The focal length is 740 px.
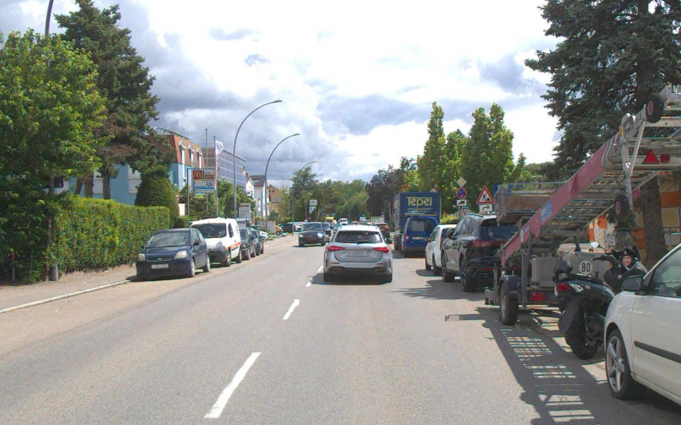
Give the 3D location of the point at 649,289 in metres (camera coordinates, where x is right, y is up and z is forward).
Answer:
(2.49, -0.59, 5.87)

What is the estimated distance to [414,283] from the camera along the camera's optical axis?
19.2 m

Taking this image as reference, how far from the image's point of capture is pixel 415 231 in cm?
3392

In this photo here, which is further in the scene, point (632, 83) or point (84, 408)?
point (632, 83)

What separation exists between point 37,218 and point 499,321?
532 inches

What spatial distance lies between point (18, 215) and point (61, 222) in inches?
76.5

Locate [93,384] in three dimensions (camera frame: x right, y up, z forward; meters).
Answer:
(-2.40, -1.60, 7.28)

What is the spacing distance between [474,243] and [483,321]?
504 cm

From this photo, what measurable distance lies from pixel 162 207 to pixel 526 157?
2887cm

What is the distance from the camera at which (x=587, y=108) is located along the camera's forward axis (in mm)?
19931

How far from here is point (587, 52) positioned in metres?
18.6

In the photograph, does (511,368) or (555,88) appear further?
(555,88)

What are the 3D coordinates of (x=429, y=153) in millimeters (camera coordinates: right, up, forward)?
(7255, 4585, 60205)

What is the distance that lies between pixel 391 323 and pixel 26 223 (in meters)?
12.4

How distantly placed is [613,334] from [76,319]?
910 cm

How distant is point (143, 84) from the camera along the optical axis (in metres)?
33.9

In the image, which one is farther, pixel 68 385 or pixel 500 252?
pixel 500 252

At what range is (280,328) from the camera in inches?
426

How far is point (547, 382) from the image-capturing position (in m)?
7.12

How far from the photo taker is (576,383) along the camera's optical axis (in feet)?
23.2

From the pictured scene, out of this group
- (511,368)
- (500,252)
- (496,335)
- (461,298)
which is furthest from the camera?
(461,298)

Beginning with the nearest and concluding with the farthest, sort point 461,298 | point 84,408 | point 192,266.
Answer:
point 84,408
point 461,298
point 192,266

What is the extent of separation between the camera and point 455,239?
1860cm
